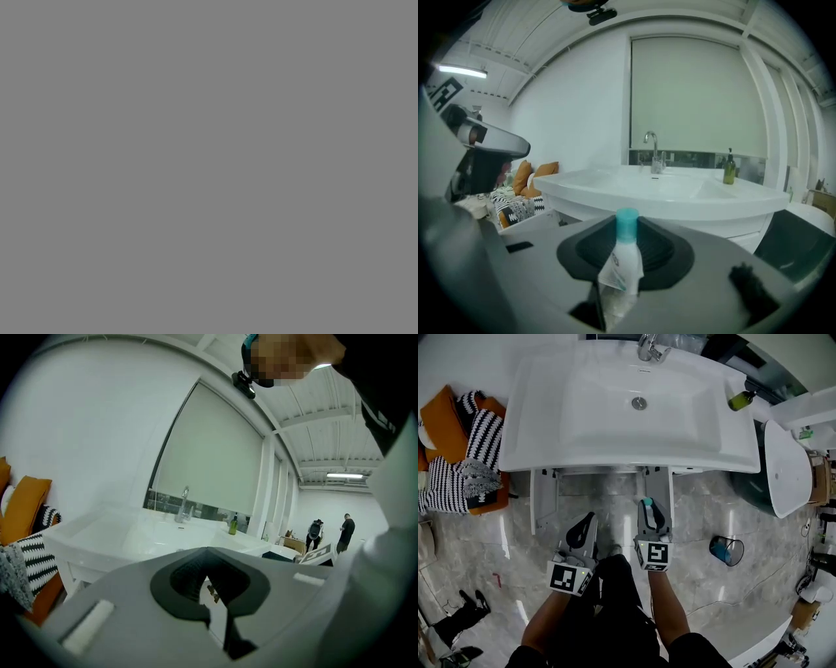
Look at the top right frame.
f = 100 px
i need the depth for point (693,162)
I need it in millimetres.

About 965 millimetres

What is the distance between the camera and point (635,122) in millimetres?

About 845 millimetres

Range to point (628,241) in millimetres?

About 97 millimetres

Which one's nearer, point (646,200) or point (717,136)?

Point (646,200)

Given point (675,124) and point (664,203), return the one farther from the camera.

Point (675,124)

